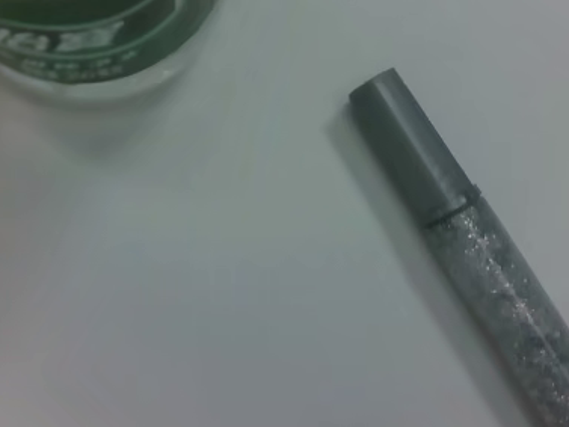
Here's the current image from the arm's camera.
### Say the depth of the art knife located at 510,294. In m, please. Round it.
0.19 m

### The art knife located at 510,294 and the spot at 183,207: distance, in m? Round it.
0.07 m

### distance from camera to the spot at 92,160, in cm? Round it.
20 cm

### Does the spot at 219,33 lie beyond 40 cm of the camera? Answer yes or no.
No

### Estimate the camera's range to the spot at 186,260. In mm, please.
199 mm

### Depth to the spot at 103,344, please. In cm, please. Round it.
20 cm

